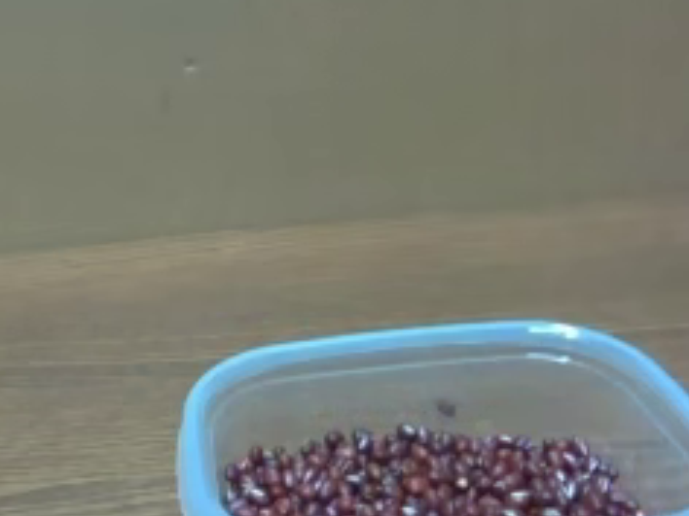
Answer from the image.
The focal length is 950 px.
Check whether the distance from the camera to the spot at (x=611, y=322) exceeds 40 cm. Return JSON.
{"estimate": true}
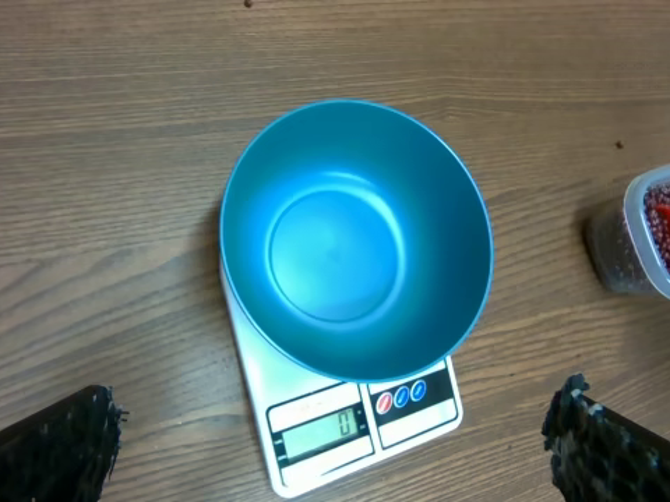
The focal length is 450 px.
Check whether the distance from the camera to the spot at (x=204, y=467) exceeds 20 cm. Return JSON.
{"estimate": true}
